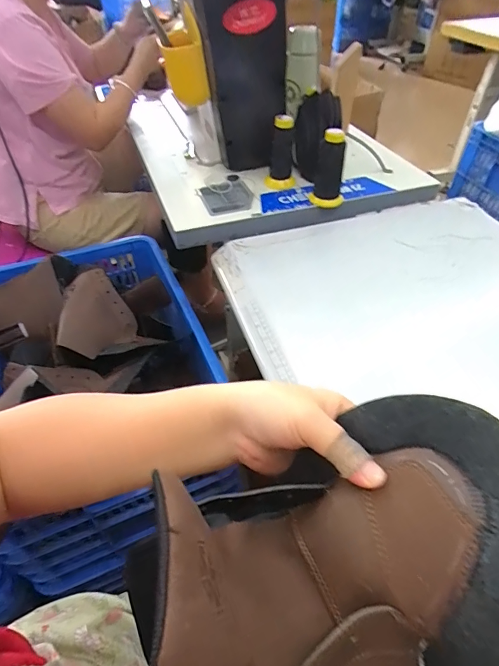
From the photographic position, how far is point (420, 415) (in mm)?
240

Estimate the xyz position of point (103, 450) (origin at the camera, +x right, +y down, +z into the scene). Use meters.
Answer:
(-0.108, 0.087, 0.297)

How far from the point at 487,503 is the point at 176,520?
0.156 m

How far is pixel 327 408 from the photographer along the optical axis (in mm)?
277

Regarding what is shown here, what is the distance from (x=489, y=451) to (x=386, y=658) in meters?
0.124

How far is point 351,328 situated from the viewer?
746mm

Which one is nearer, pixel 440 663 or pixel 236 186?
pixel 440 663

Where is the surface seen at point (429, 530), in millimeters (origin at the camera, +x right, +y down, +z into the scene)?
(95, 105, 213)

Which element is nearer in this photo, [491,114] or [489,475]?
[489,475]

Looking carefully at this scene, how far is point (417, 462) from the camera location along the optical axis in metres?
0.238

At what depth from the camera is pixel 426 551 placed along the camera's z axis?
209 mm

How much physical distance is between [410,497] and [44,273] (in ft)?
2.412

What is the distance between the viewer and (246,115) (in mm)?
729

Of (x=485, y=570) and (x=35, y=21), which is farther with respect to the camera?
(x=35, y=21)

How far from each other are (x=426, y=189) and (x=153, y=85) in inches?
30.60

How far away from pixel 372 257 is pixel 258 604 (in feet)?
1.913

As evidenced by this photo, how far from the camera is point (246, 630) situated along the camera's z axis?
0.726 ft

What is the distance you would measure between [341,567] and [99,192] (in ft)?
3.414

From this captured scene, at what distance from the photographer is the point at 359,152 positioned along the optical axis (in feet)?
2.872

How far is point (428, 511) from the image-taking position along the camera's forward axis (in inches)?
8.60

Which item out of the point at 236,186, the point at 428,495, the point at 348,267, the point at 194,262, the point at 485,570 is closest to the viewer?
the point at 485,570

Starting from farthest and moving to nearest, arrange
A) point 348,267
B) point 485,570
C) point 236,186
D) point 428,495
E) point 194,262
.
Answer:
point 194,262 → point 236,186 → point 348,267 → point 428,495 → point 485,570

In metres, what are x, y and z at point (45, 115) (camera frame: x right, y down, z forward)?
(-0.416, -0.443, 0.819)
